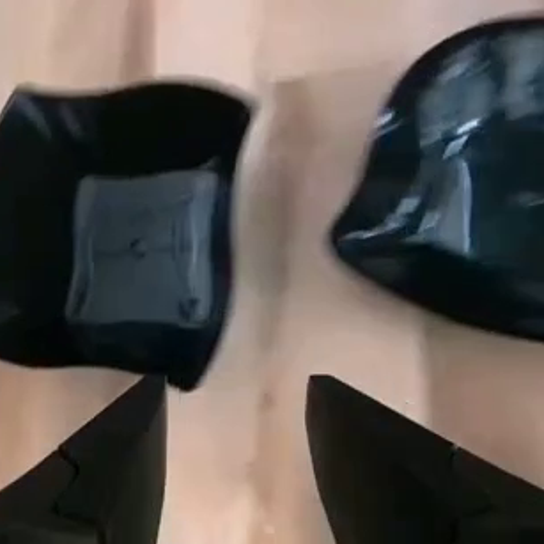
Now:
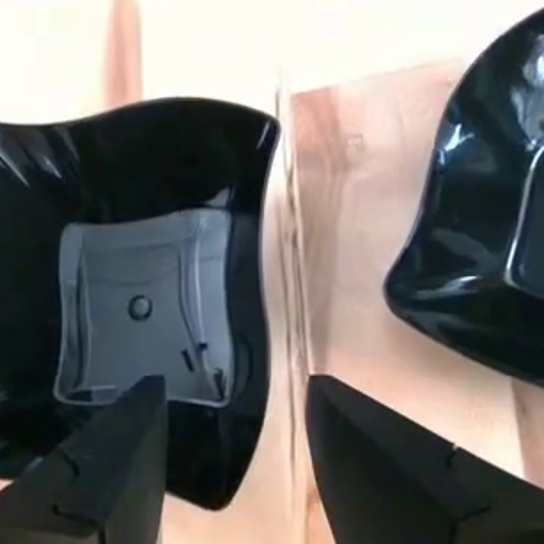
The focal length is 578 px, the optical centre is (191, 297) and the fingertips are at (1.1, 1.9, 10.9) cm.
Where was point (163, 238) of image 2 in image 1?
[161, 192]
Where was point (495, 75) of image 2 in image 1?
[423, 83]
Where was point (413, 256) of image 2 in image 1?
[349, 213]
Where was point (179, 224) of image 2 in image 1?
[175, 181]
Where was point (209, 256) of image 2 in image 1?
[198, 208]
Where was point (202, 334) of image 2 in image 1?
[188, 271]
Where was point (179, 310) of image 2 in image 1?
[170, 252]
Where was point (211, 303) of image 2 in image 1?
[196, 247]
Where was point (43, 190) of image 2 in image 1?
[66, 148]
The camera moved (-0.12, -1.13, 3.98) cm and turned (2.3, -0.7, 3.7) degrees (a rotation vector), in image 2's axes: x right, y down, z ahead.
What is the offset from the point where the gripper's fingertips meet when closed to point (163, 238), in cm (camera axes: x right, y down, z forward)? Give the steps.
Same point in image 1: (161, 192)
Lens distortion: small
Corrected for the turn = (161, 192) rotated by (-2.3, 0.7, -3.7) degrees = (162, 218)
Disparity in y = 218 - 238 = -20 px
Pixels from centre = 218 - 297 = -79 px
Depth = (focal length · move down - pixels from centre · move ahead) / disparity = (578 · (-1.13) - (-79) · 3.98) / (-20) = (-653.14 - (-314.42)) / (-20) = -338.72 / (-20) = 16.9 cm
Right of the camera = (x - centre x) · depth / focal length = (163 - 191) · 16.9 / 578 = -0.8 cm
Down from the camera = (y - centre y) · depth / focal length = (238 - 297) · 16.9 / 578 = -1.7 cm
Offset = (right, down, depth) - fingertips = (-0.8, -1.7, 16.9) - (1.1, 1.9, 10.9) = (-1.9, -3.6, 6.0) cm
Would the fingertips close on that exact spot? no
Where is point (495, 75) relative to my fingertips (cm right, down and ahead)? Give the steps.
Same point in image 1: (423, 83)
Lens distortion: small
Corrected for the turn = (423, 83) rotated by (-2.3, 0.7, -3.7) degrees = (414, 94)
Disparity in x = 414 - 495 = -81 px
Pixels from centre = 414 - 191 = 223 px
Depth = (focal length · move right - pixels from centre · move ahead) / disparity = (578 · (-0.12) - 223 · 3.98) / (-81) = (-69.36 - 887.54) / (-81) = -956.9 / (-81) = 11.8 cm
Right of the camera = (x - centre x) · depth / focal length = (495 - 191) · 11.8 / 578 = 6.2 cm
Down from the camera = (y - centre y) · depth / focal length = (75 - 297) · 11.8 / 578 = -4.5 cm
Offset = (right, down, depth) - fingertips = (6.2, -4.5, 11.8) - (1.1, 1.9, 10.9) = (5.1, -6.4, 0.9) cm
Would the fingertips close on that exact spot? no
